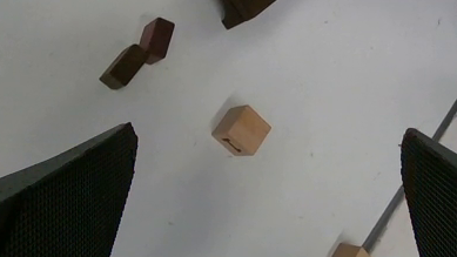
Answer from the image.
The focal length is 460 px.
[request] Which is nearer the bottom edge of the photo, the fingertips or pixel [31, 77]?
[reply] the fingertips
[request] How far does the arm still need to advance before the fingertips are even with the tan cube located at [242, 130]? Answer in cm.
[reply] roughly 12.1 cm
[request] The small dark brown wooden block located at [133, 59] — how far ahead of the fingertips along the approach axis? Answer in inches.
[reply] roughly 5.3 in
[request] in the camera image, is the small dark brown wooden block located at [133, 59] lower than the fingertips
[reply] no
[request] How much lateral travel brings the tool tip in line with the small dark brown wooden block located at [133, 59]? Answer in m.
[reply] left: 0.102 m
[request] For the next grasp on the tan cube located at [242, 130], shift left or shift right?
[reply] left
